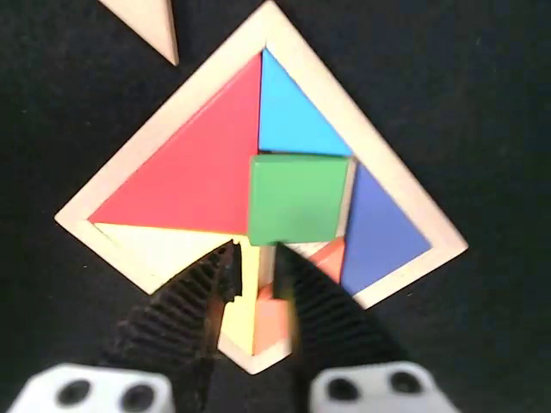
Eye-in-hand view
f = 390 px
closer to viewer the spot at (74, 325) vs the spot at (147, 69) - The spot at (147, 69)
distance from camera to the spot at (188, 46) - 13.6 centimetres
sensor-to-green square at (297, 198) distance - 14.9 centimetres
